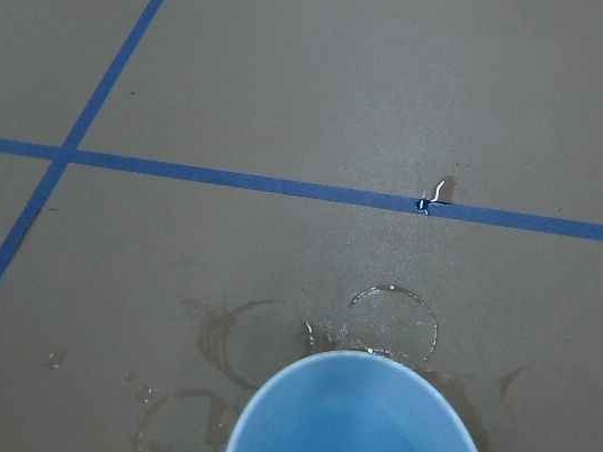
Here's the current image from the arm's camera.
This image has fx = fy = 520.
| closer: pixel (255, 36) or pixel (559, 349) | pixel (559, 349) |
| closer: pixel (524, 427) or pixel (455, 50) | pixel (524, 427) |
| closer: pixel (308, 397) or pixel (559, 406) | pixel (308, 397) |
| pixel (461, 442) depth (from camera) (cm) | 15.0 |
